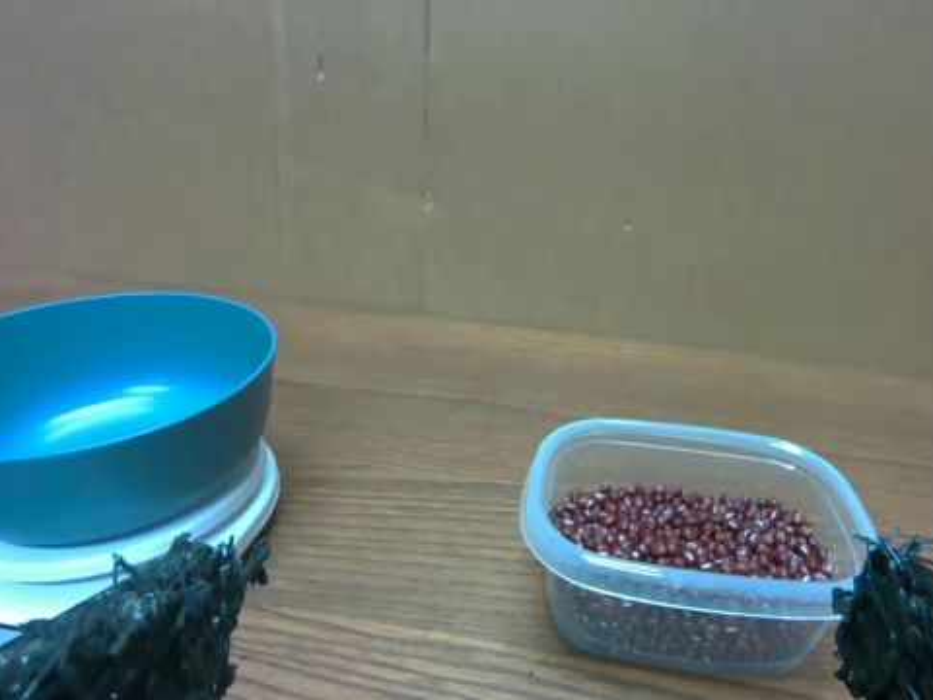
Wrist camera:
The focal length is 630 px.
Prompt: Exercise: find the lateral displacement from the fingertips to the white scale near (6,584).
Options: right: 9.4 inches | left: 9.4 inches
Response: left: 9.4 inches

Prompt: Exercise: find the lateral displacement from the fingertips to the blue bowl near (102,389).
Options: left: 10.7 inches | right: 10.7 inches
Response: left: 10.7 inches

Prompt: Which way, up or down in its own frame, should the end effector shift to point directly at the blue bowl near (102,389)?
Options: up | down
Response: down

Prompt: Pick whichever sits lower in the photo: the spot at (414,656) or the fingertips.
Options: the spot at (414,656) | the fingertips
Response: the spot at (414,656)

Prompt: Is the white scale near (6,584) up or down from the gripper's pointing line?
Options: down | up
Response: down

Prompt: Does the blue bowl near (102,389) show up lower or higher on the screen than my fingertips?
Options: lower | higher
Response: higher

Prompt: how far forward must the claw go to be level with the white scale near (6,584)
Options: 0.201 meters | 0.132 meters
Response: 0.132 meters

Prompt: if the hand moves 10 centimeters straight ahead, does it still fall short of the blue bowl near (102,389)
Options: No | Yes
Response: Yes

